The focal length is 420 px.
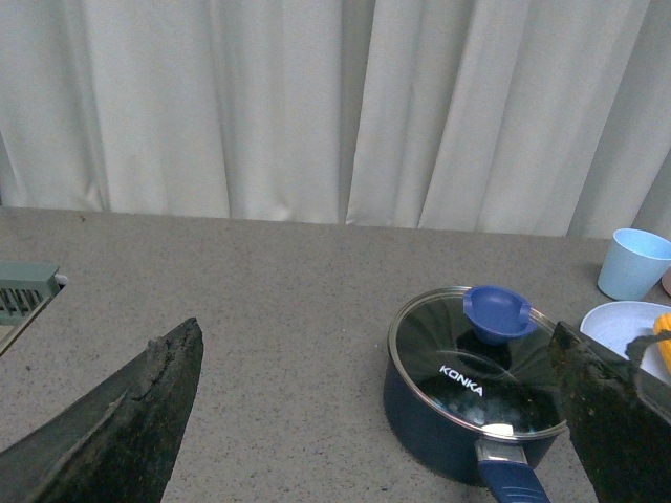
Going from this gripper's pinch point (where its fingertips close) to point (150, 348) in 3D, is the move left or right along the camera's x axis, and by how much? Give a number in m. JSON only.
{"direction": "left", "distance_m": 0.048}

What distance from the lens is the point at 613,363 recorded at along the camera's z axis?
8.1 centimetres

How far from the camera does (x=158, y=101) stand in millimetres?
604

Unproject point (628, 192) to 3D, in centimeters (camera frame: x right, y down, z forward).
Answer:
(48.5, -10.9, 68.4)

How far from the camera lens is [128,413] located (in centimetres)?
6.9

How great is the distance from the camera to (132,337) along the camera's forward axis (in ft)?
1.546

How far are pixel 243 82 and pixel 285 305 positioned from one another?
1.069ft

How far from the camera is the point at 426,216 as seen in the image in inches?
27.82

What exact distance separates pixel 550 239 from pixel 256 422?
588 millimetres

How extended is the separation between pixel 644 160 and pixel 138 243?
2.608 feet

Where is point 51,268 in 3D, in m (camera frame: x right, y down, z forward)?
(-0.386, 0.014, 0.566)

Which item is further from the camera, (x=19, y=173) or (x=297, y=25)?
(x=19, y=173)

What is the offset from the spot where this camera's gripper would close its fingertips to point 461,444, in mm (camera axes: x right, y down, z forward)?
(87, 125, 218)

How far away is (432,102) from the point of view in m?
0.613

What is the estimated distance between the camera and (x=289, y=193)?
684 millimetres

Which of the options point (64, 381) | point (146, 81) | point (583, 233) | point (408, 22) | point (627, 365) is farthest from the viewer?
point (583, 233)

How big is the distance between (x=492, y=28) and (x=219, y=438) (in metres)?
0.574

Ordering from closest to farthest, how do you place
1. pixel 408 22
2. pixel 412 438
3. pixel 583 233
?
pixel 412 438 → pixel 408 22 → pixel 583 233

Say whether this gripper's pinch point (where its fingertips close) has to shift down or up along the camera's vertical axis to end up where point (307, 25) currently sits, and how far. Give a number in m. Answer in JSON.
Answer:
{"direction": "up", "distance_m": 0.322}

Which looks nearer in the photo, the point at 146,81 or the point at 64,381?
the point at 64,381

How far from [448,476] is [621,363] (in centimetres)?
32.0

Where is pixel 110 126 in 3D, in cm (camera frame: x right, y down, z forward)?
(-33.8, -19.9, 62.6)

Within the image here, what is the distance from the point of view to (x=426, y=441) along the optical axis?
0.345 meters

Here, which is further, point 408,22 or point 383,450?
point 408,22

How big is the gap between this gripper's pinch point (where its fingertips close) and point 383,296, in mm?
464

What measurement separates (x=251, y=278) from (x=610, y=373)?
525 millimetres

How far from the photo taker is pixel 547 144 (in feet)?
2.095
